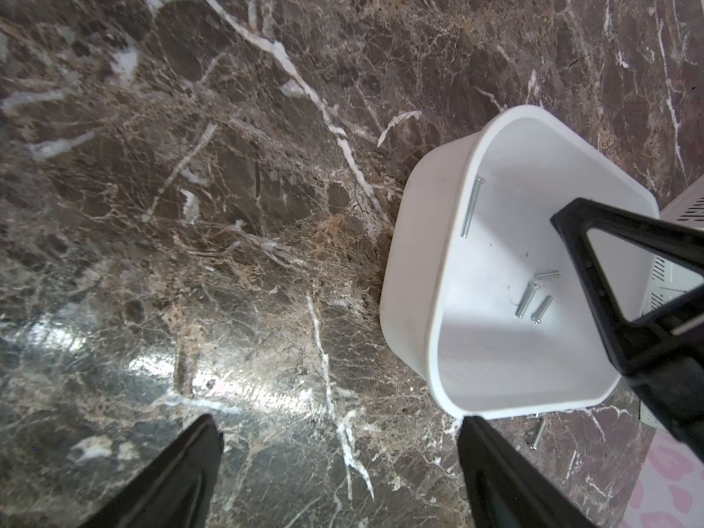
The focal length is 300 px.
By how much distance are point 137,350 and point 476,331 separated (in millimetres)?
233

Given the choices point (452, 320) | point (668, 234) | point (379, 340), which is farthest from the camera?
point (452, 320)

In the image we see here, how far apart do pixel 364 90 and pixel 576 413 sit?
45.0 centimetres

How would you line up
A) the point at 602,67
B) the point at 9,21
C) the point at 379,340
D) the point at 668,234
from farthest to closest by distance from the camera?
the point at 602,67 → the point at 379,340 → the point at 668,234 → the point at 9,21

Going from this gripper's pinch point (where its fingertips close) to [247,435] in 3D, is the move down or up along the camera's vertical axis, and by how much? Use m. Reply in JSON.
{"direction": "down", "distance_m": 0.046}

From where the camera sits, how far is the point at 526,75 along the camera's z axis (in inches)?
9.75

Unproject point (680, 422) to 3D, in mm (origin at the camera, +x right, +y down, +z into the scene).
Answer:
(115, 52, 108)

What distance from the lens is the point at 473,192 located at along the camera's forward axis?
224 millimetres

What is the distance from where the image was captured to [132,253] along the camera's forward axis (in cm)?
13.4

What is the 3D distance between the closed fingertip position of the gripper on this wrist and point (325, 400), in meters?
0.110

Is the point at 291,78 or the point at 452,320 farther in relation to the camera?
the point at 452,320

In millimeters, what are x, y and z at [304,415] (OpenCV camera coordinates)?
(-32, 92, 192)

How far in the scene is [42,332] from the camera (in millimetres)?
122

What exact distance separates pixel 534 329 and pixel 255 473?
251 millimetres

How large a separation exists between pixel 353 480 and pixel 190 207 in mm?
211

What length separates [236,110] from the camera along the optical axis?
146 millimetres

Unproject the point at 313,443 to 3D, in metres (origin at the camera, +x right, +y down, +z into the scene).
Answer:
(-0.026, 0.114, 0.200)

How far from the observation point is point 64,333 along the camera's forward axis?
0.126 meters

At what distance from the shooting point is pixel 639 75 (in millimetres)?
335

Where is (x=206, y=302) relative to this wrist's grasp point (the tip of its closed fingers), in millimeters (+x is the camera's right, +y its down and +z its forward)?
(-73, -31, 57)

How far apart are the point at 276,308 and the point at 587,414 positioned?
459 millimetres

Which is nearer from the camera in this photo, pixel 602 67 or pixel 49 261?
pixel 49 261

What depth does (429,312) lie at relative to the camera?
14.7cm

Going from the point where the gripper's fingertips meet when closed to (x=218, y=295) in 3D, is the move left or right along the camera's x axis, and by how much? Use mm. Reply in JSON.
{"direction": "left", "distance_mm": 68}

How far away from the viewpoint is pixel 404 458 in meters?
0.246

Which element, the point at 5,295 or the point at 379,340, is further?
the point at 379,340

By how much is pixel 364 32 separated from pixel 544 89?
0.182 metres
